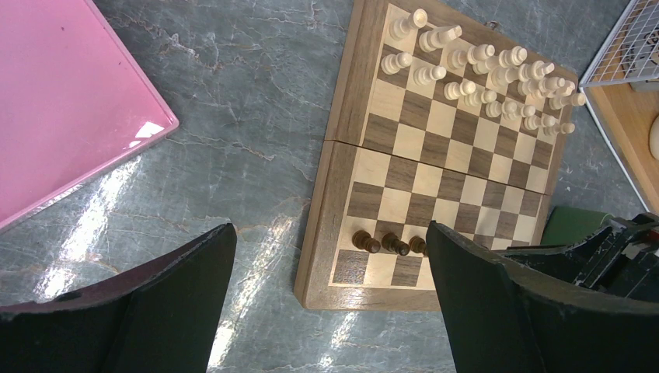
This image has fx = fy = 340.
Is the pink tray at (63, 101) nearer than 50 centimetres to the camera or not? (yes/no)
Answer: Yes.
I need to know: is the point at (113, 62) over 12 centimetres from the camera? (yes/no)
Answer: Yes.
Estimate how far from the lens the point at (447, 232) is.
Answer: 12.7 centimetres.
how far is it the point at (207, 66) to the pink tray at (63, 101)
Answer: 9.4 centimetres.
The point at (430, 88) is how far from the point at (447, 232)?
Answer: 21.0 centimetres.
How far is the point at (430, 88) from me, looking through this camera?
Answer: 30.3 centimetres.
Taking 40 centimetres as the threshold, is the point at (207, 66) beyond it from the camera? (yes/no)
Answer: No.
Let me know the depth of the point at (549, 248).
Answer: 27.6 centimetres.
